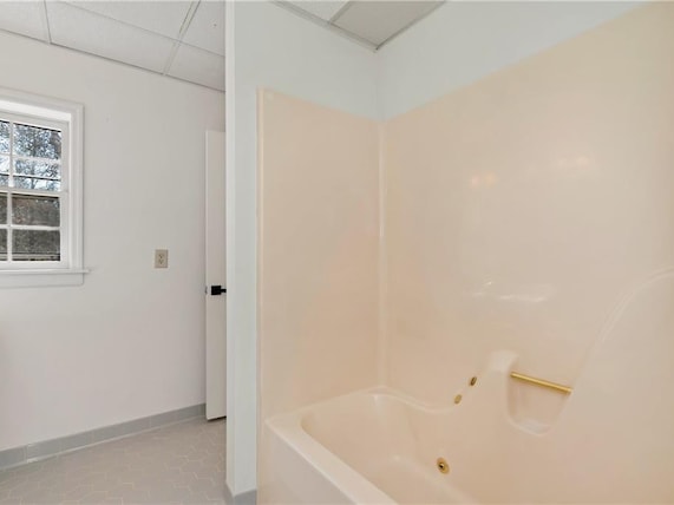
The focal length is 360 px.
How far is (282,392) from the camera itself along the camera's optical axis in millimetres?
1709

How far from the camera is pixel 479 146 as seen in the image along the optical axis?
1584 mm

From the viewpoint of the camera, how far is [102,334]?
87.2 inches

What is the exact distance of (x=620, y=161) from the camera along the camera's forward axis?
1.19 m

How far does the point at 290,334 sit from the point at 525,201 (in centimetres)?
117

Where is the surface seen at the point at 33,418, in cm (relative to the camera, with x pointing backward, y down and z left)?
(-201, 94, 171)

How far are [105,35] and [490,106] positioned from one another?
2.08 m

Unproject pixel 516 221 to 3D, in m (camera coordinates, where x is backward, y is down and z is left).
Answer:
(-1.46, -0.13, -0.72)

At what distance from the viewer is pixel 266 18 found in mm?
1732

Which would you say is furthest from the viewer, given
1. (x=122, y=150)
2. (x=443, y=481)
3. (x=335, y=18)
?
(x=122, y=150)

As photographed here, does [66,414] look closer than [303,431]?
No

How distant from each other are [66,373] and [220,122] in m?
1.91

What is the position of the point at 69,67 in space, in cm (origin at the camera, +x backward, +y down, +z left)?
(-213, -110, 160)

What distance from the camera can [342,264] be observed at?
1919 millimetres

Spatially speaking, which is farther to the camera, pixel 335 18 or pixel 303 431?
pixel 335 18

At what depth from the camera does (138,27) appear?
6.37ft

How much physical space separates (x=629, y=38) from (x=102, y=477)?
115 inches

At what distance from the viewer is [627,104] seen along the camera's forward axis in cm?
118

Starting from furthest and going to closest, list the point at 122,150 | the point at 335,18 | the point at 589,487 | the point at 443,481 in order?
the point at 122,150, the point at 335,18, the point at 443,481, the point at 589,487

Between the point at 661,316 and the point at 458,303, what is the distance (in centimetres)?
72

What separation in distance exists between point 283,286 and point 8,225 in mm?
1709

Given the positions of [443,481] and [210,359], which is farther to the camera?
[210,359]

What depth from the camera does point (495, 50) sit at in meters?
1.55
